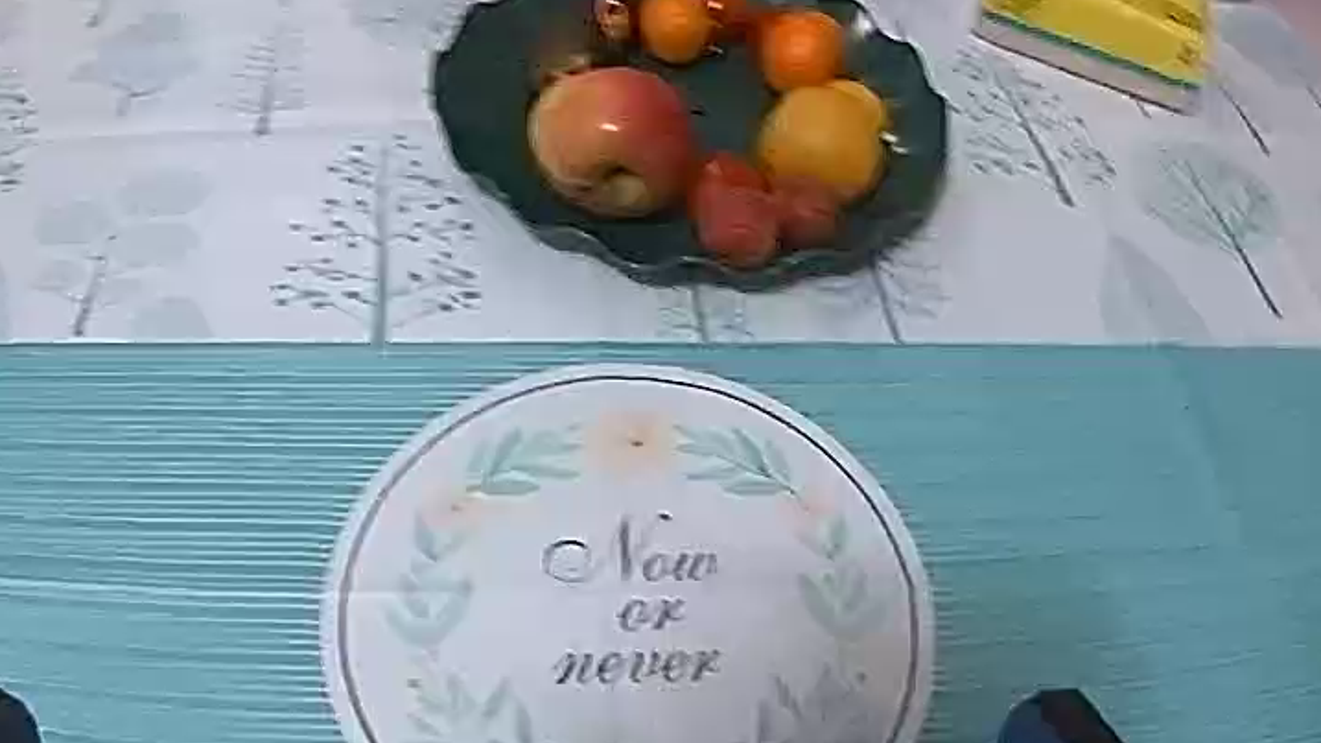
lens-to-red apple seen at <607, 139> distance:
17.1 inches.
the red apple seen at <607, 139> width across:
2.6 inches.
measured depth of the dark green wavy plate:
20.6 inches.
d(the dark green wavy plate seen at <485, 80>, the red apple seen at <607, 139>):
4.4 inches.
